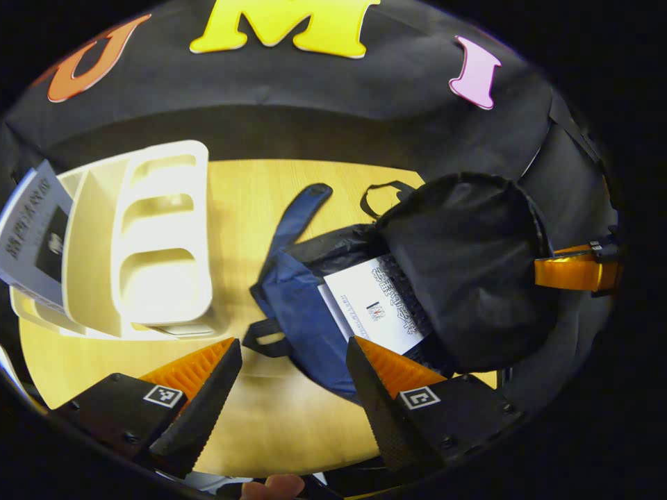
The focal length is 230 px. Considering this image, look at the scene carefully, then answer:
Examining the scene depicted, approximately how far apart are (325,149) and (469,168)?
40.5cm

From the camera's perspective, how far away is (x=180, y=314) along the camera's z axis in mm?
142

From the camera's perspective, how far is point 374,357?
0.114 meters

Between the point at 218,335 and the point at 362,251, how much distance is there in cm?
26.3

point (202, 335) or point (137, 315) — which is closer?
point (137, 315)

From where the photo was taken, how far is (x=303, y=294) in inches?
11.14

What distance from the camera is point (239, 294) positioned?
0.297m

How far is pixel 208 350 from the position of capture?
10.5 centimetres

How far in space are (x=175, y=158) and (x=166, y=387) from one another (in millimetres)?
256

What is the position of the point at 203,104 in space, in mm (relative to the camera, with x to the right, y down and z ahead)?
(-245, -343, 292)

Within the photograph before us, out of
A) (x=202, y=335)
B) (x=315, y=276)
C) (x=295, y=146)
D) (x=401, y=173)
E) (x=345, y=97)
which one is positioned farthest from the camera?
(x=401, y=173)

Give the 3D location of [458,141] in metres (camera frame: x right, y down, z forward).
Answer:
(0.376, -0.351, 0.488)

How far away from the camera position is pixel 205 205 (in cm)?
18.5

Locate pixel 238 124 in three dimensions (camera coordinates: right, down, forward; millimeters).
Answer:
(-192, -312, 370)

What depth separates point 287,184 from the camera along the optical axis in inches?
18.20

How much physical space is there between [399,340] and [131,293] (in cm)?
32.7

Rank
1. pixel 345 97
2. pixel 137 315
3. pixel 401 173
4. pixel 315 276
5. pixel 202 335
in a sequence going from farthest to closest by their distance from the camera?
pixel 401 173
pixel 345 97
pixel 315 276
pixel 202 335
pixel 137 315

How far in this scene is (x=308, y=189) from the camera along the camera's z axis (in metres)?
0.457

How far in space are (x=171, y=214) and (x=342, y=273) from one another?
22.8 centimetres

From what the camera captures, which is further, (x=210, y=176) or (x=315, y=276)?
(x=210, y=176)

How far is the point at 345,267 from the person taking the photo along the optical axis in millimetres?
334

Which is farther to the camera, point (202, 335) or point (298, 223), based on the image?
point (298, 223)

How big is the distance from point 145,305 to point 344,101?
1.715 feet
